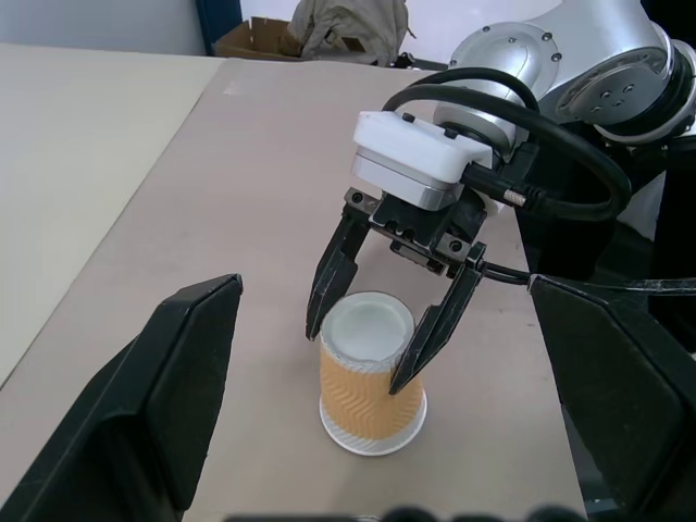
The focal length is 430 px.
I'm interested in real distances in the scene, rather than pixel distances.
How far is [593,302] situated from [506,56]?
0.638ft

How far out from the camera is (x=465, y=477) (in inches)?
10.05

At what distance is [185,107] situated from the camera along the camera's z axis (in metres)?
0.578

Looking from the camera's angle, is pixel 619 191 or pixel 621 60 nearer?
pixel 619 191

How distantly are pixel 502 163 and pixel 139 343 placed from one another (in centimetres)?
19.9

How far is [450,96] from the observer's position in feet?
0.634

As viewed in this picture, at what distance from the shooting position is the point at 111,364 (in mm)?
66

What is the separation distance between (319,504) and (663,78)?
1.045 ft

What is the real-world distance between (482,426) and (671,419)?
236 millimetres

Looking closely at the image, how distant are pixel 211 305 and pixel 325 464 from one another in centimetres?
21.4

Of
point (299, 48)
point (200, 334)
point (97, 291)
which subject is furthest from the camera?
point (299, 48)

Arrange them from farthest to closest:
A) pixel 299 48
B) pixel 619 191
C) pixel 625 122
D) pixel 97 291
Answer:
pixel 299 48, pixel 97 291, pixel 625 122, pixel 619 191

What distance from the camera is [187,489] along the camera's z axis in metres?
0.071

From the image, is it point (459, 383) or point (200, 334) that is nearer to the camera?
point (200, 334)

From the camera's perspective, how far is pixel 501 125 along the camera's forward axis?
8.32 inches

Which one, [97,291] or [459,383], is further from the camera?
[97,291]

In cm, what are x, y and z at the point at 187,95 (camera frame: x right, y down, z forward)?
(-22.8, -23.9, 60.2)

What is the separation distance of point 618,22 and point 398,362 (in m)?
0.213

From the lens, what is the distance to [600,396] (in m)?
0.076

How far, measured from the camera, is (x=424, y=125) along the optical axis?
0.195 meters

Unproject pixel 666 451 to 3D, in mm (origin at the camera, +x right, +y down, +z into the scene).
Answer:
(46, 27, 62)

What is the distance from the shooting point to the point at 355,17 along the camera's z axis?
44.38 inches

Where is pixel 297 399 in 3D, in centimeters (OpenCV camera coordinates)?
(-3.5, 9.2, 29.2)
